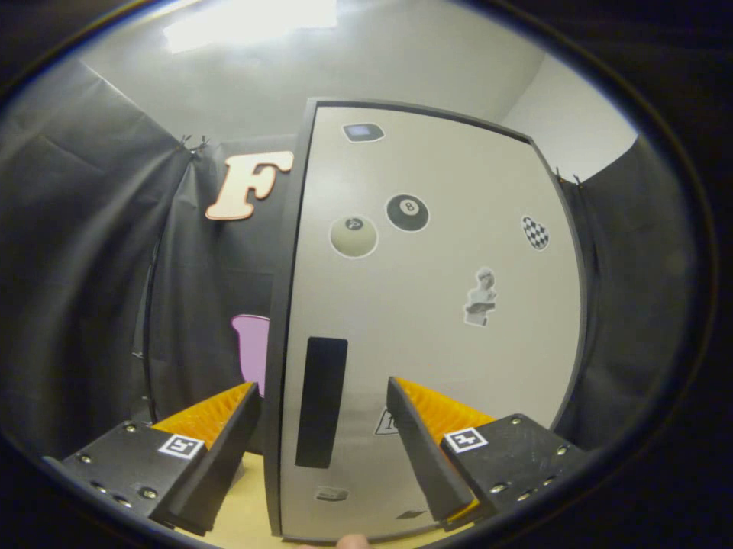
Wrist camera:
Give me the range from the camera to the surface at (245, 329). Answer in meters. 0.572
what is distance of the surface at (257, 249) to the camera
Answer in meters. 0.650
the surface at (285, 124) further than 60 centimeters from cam Yes.
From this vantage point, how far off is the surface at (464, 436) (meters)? 0.070
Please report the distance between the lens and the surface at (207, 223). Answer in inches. 25.5
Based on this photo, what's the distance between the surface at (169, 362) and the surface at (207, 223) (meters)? 0.494
